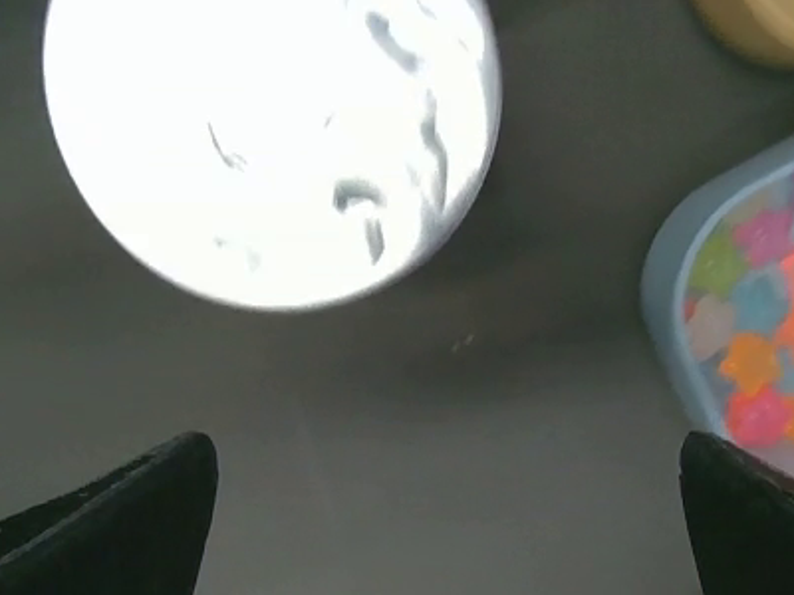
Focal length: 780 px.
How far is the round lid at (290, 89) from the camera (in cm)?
14.3
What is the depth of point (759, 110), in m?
0.252
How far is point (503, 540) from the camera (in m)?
0.278
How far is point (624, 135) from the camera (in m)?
0.250
